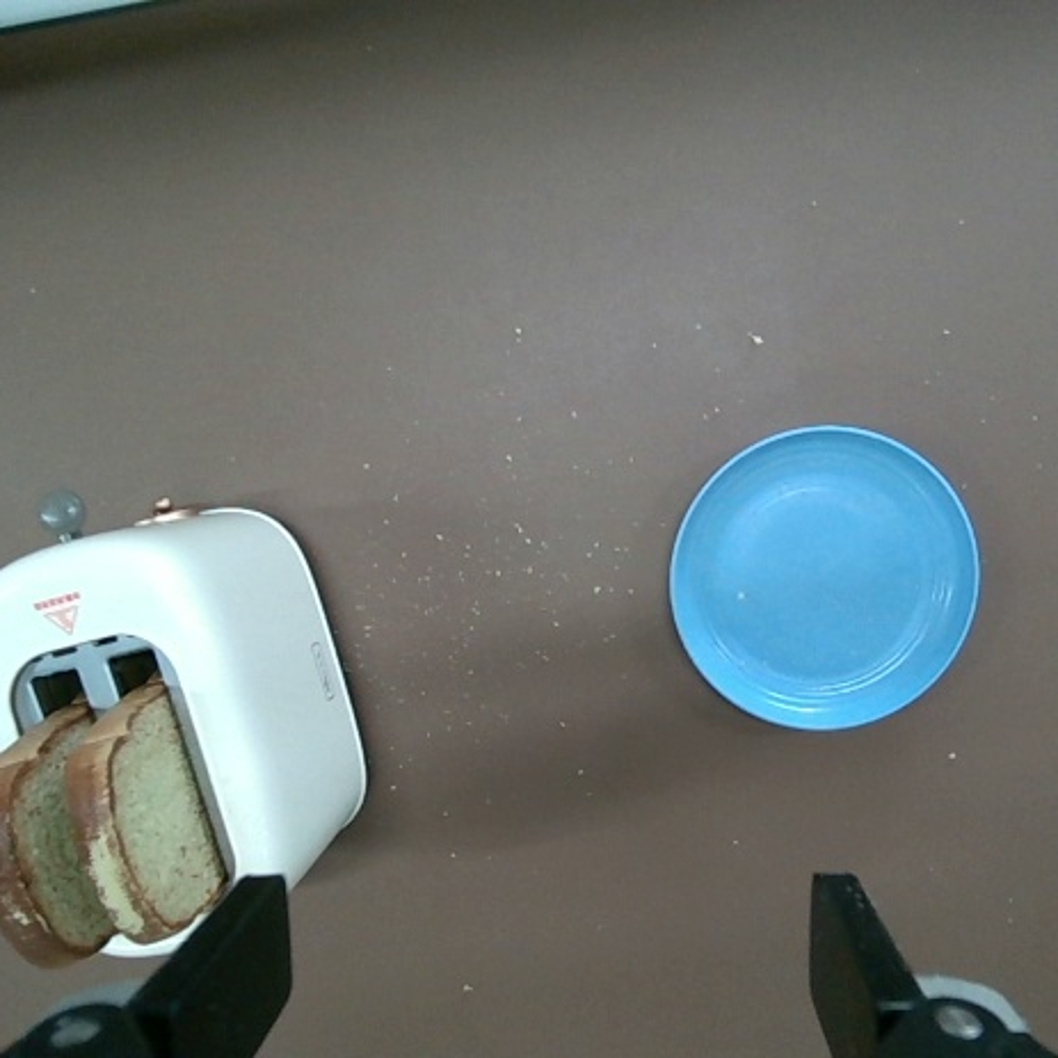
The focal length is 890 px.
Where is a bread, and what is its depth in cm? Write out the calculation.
Pixel: (30, 874)
Opposite edges: (24, 735), (46, 965)
Size in pixels = √((46 − 24)² + (965 − 735)²) = 231 px
Physical size ≈ 10.3 cm
Distance from the camera = focal length × physical size / size in pixels = 890 × 10.3 / 231 = 39.7 cm
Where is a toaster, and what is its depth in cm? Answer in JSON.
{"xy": [193, 595], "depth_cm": 44.3}
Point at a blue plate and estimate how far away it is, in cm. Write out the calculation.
Pixel: (826, 572)
Opposite edges: (670, 579), (979, 579)
Size in pixels = 979 − 670 = 309 px
Physical size ≈ 19.8 cm
Distance from the camera = focal length × physical size / size in pixels = 890 × 19.8 / 309 = 57.0 cm
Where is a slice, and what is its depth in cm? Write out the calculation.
Pixel: (140, 821)
Opposite edges: (105, 713), (175, 930)
Size in pixels = √((175 − 105)² + (930 − 713)²) = 228 px
Physical size ≈ 10.4 cm
Distance from the camera = focal length × physical size / size in pixels = 890 × 10.4 / 228 = 40.6 cm
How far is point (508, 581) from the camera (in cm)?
59.5
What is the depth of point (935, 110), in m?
0.56
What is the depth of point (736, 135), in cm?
55.8
